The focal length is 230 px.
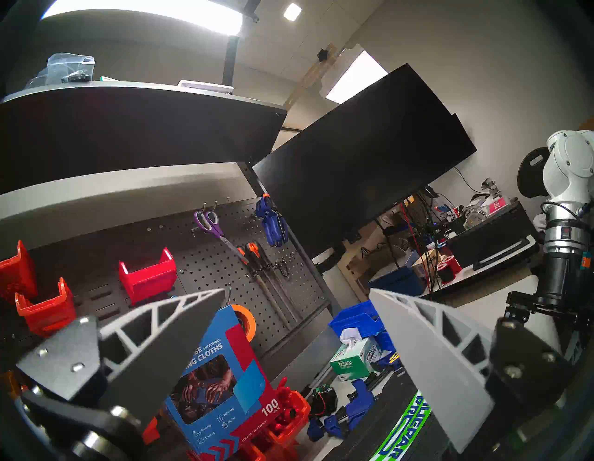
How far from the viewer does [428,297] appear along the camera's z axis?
878 mm

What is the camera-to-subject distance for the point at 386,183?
25.70 inches

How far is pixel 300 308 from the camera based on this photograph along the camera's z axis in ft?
2.575

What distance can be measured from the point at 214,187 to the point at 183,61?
0.981m

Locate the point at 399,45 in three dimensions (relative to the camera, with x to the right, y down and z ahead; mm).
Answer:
(1073, -1933, 2014)

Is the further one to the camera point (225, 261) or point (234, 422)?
point (225, 261)

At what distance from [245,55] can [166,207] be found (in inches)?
66.68

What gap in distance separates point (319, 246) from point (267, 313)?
27.0 centimetres

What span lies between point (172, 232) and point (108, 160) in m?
0.276

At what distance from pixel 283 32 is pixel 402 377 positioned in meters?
2.454

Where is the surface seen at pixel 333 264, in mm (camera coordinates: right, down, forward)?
(146, 128, 869)

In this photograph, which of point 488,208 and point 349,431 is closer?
point 349,431

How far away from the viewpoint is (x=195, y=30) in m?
1.209

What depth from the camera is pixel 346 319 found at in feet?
2.385

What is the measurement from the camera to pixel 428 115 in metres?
0.625

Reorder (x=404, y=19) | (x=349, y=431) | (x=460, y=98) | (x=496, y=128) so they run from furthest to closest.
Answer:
(x=404, y=19) → (x=460, y=98) → (x=496, y=128) → (x=349, y=431)

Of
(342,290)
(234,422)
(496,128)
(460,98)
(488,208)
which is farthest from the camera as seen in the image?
(460,98)

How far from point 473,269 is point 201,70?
1.829 metres

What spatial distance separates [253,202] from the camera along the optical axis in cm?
92.1

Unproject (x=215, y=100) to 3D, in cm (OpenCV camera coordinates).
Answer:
(-23.2, -37.8, 60.9)

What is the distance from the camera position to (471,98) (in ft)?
5.593

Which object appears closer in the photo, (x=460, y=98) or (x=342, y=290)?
(x=342, y=290)

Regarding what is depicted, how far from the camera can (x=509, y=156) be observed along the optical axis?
1.582 meters
